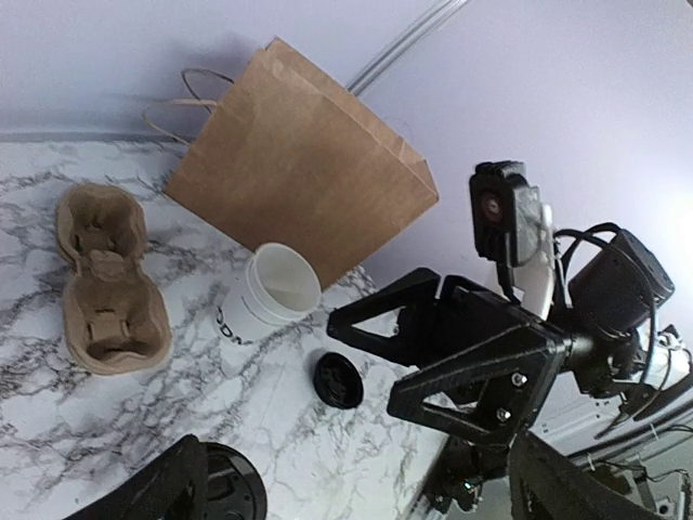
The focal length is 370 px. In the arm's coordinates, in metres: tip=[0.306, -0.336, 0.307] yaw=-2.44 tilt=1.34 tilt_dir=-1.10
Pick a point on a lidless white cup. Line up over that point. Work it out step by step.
Lidless white cup: pixel (251, 319)
Spot straight below the gripper: (123, 499)
Offset right in the image ~ 0.060 m
Offset up in the image ~ 0.209 m
Image right, in the arm's axes = (cos(yaw), sin(yaw)) = (cos(-2.44), sin(-2.44)) = (-0.764, -0.645)
Image up, in the arm's axes = (-sin(yaw), cos(yaw)) = (0.645, -0.764)
Move = offset right * image right + offset up * image up = 0.060 * (-0.764, -0.645) + 0.209 * (0.645, -0.764) = (0.089, -0.198) m
Goal = tip + move = (0.306, -0.336) + (0.089, -0.198) = (0.395, -0.534) m
Distance to move = sqrt(0.089**2 + (-0.198)**2) = 0.217 m
Lined up before the move (within 0.02 m)? 0.217 >= 0.02, so no
